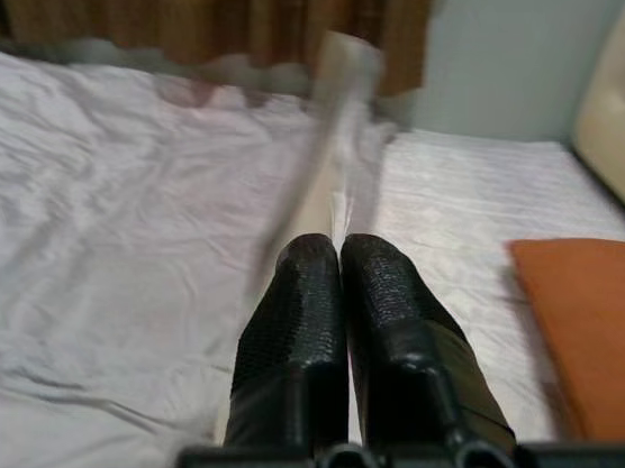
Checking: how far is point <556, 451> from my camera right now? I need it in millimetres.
About 51 millimeters.
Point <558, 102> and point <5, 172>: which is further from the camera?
Point <558, 102>.
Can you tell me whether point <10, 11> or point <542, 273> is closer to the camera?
Point <542, 273>.
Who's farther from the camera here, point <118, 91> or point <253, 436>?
Point <118, 91>.
